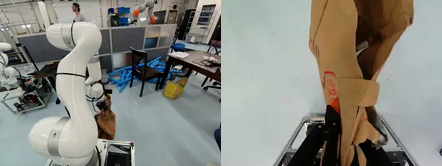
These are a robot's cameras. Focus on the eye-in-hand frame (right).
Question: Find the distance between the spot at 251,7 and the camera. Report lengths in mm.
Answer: Maybe 598mm.

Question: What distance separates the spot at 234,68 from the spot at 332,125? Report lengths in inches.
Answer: 35.1in

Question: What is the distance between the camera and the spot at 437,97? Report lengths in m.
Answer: Estimated at 0.619m.

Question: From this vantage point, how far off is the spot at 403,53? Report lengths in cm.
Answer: 57.3cm.

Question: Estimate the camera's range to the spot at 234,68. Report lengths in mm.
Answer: Approximately 697mm.

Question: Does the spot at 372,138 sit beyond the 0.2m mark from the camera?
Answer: Nope

